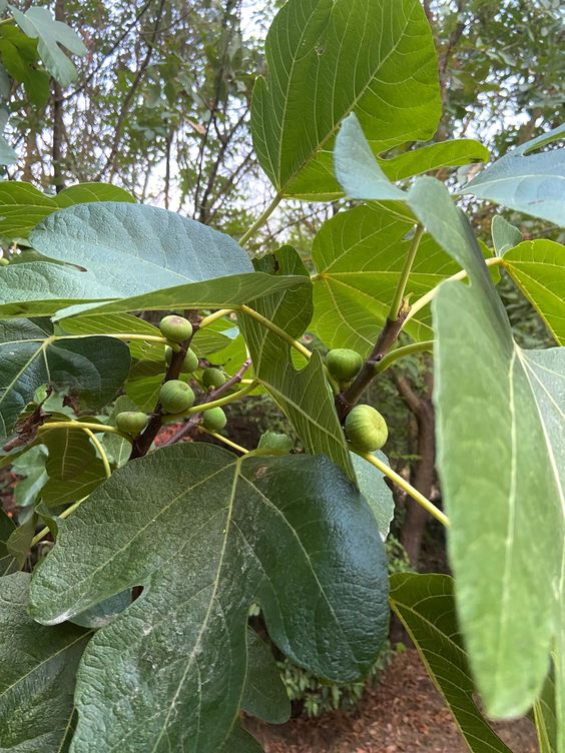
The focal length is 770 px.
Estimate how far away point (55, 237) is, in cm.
48.3
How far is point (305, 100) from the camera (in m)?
0.551
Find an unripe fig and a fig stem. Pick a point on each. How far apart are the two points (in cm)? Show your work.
Unripe fig: at (366, 429), depth ≈ 47.0 cm
Fig stem: at (405, 273), depth ≈ 48.4 cm
Offset in the image plane ≈ 10.0 cm
Depth offset = 48.4 − 47.0 = 1.4 cm
Straight-line distance = √(offset in the image plane² + depth offset²) = √(10.0² + 1.4²) = 10.1 cm
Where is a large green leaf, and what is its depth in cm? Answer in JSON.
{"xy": [211, 590], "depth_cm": 44.1}
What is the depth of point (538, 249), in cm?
55.0
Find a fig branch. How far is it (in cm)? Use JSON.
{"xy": [171, 375], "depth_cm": 58.1}
